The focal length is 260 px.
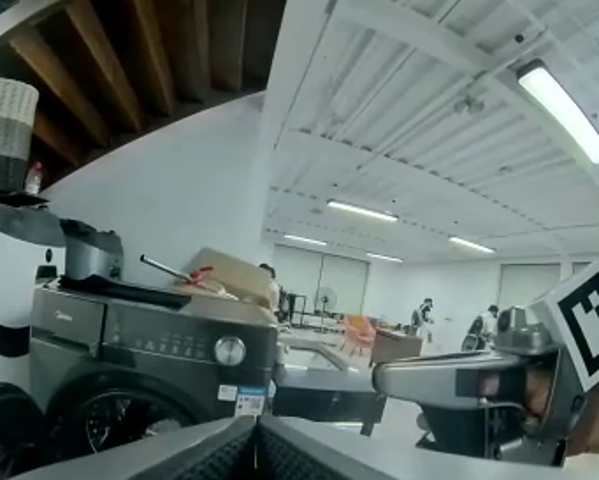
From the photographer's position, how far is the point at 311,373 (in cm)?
123.2

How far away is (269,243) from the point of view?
5483 mm

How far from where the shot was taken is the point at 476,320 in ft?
17.872

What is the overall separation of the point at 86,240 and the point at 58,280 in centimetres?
85.9

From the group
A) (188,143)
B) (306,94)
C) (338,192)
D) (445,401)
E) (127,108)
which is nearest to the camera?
(445,401)

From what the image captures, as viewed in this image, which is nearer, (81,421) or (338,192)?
(81,421)

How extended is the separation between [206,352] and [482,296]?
681.1 cm

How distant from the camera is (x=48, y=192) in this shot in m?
1.507

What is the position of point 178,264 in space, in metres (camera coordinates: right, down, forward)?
(-0.915, 0.171, 1.868)

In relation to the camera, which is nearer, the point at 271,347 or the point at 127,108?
the point at 271,347

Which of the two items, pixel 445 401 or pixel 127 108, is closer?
pixel 445 401

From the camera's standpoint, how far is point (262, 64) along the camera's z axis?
1890 mm

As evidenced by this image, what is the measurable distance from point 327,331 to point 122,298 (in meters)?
5.356

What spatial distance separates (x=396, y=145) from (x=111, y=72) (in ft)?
8.892

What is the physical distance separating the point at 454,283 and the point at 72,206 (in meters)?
7.124

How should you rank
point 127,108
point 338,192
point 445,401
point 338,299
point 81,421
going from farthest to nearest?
point 338,299 → point 338,192 → point 127,108 → point 81,421 → point 445,401

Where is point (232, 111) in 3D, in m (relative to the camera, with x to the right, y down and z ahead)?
(-0.510, -1.064, 2.066)

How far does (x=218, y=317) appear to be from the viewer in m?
0.555

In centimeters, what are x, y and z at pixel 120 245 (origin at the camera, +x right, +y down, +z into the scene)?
(-115.3, 0.2, 148.5)

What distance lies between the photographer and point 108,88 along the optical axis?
1.259 metres

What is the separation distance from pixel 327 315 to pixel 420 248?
2614mm

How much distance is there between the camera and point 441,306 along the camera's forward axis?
6.024 meters

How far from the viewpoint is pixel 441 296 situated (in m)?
6.093
